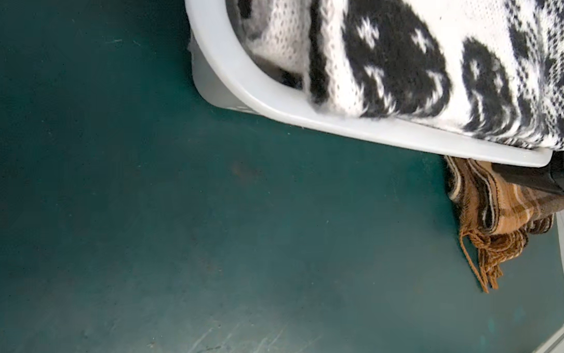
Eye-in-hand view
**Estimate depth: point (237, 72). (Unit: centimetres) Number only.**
13.1

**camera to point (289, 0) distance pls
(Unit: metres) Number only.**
0.134

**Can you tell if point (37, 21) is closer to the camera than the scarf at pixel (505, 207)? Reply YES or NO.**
YES

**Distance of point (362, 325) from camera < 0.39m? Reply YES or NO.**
YES

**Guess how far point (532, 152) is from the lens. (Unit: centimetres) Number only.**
26.4

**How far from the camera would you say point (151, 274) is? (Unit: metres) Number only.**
0.200

